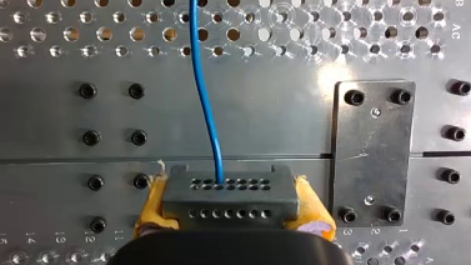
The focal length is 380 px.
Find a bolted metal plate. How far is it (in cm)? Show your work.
Pixel: (374, 119)
Edge pixels: (370, 225), (375, 81)
Span in pixels = sqrt((375 - 370)^2 + (225 - 81)^2) = 144 px
Actual span ≈ 9.9 cm
Depth = focal length * actual span / span in pixels = 380 * 9.9 / 144 = 26.1 cm
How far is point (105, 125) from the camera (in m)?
0.245
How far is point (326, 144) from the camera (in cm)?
25.4
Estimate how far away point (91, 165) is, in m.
0.250
